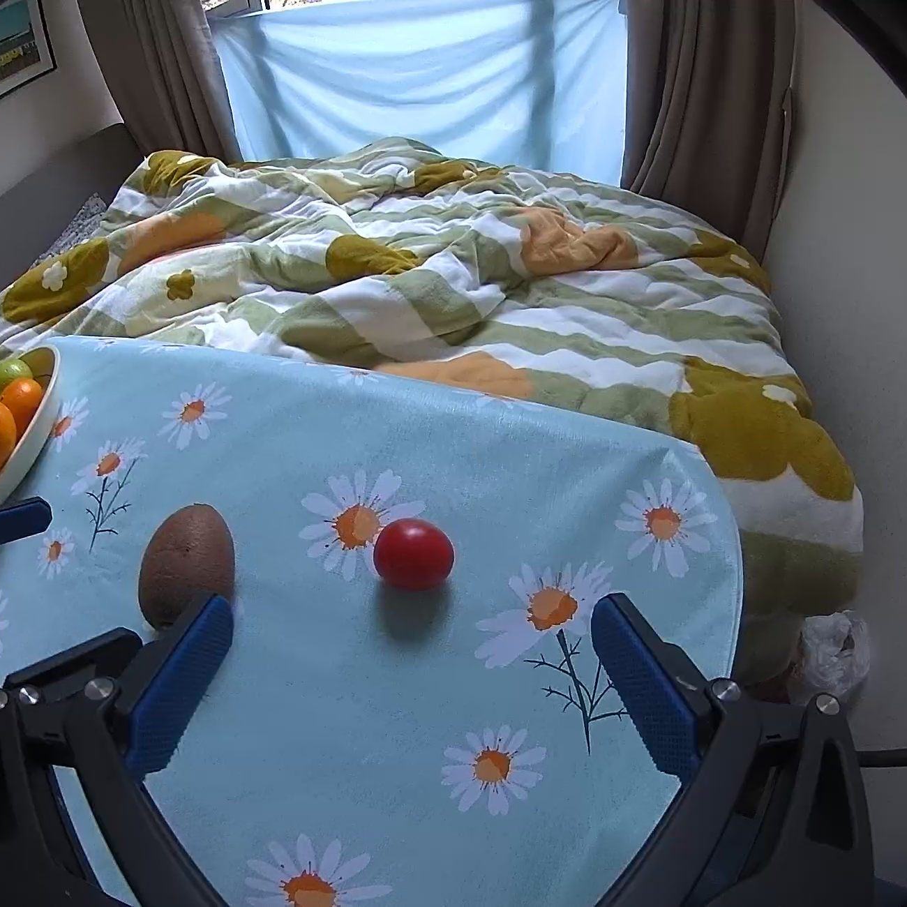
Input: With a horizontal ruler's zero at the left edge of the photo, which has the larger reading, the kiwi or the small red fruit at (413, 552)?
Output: The small red fruit.
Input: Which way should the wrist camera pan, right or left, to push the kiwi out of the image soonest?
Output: Right.
